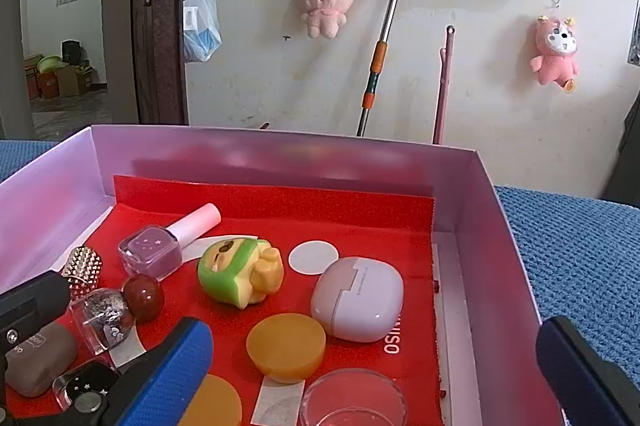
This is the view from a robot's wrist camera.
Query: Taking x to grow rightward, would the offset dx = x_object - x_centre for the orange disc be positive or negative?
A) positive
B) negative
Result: B
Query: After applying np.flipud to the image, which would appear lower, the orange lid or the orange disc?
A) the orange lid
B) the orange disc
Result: A
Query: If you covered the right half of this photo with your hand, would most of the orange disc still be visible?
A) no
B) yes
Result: B
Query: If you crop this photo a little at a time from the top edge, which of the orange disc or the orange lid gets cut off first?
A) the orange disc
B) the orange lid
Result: B
